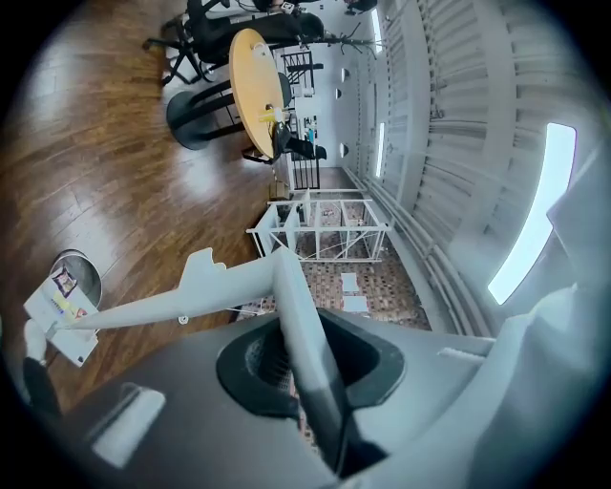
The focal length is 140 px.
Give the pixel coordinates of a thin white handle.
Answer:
[298,315]

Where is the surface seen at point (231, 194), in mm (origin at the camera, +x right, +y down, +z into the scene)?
(-908, -552, 1570)

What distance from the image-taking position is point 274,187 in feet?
9.018

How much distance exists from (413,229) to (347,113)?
4.451 metres

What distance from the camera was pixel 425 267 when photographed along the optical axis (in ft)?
5.834

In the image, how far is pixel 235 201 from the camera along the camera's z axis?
1651mm

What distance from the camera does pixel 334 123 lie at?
413.7cm

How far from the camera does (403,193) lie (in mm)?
2363

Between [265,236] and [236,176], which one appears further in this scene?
[265,236]

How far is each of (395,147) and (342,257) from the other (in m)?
3.106

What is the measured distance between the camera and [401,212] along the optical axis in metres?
2.492

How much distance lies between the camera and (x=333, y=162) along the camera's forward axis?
502.6 cm

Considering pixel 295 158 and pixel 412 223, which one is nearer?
pixel 412 223

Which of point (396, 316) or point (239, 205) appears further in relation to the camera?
point (239, 205)

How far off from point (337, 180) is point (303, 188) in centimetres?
141.9

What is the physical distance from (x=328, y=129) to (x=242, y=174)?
4.249 metres

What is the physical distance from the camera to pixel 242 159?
5.635 feet

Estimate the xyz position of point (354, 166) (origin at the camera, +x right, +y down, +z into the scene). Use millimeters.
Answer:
(1792, -2787, 4957)
